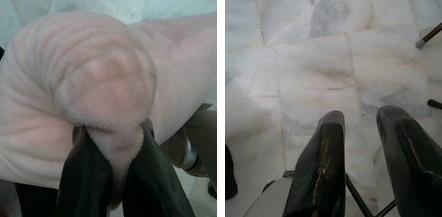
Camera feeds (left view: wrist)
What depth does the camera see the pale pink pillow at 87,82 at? 6.1 centimetres.
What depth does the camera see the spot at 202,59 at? 17.7 centimetres.
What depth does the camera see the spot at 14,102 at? 12.1 centimetres.
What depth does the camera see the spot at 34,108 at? 11.9 centimetres.
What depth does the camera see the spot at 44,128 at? 12.0 centimetres.
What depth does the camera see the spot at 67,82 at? 6.4 centimetres.
